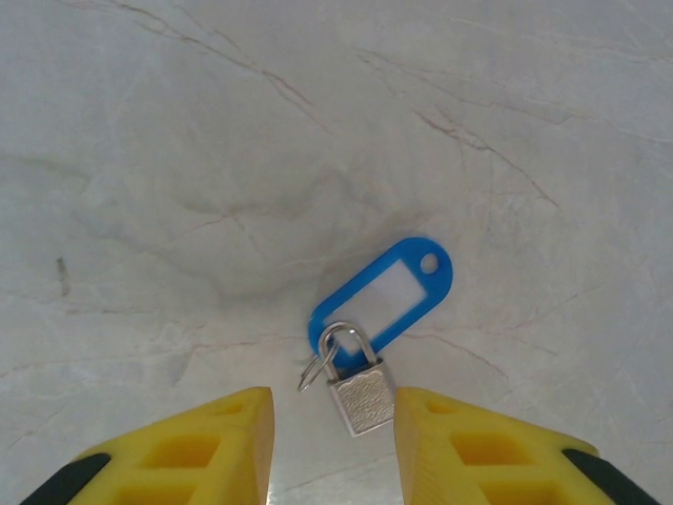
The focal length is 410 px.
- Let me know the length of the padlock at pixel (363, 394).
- 0.035 meters
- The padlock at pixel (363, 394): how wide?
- 0.017 meters
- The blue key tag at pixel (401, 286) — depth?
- 0.124 meters
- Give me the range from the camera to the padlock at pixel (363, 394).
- 0.126 meters
